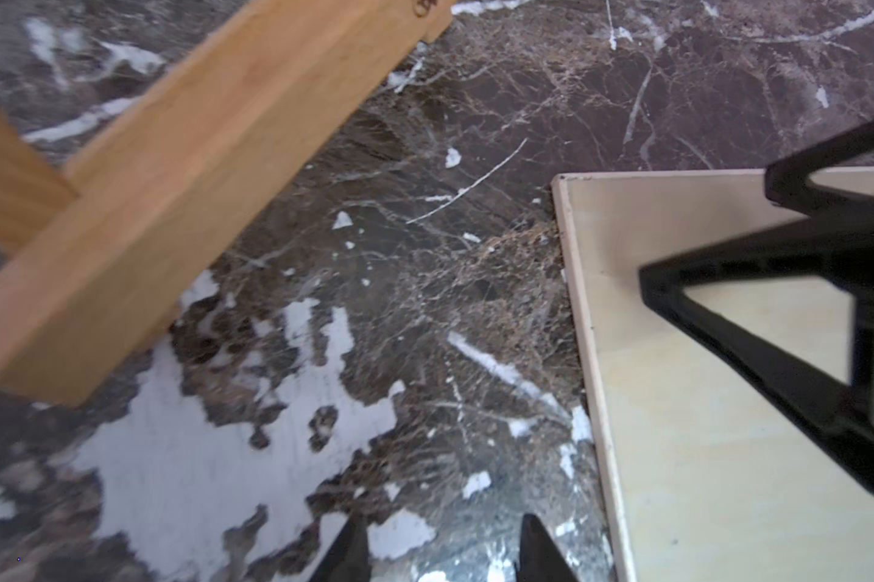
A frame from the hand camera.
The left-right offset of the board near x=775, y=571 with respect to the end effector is 14 cm right.
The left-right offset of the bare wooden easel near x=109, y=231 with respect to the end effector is 7 cm left.
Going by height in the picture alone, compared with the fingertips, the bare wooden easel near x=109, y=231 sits higher.
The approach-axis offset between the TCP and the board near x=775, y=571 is 4 cm.
